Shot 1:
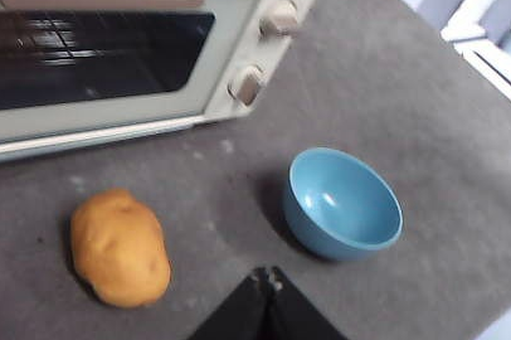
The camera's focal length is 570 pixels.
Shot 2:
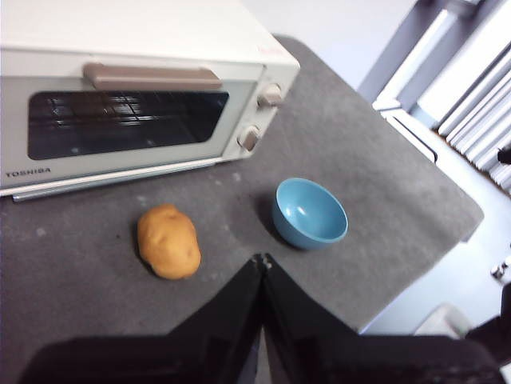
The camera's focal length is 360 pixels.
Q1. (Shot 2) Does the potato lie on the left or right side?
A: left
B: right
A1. A

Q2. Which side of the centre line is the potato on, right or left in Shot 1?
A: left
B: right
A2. A

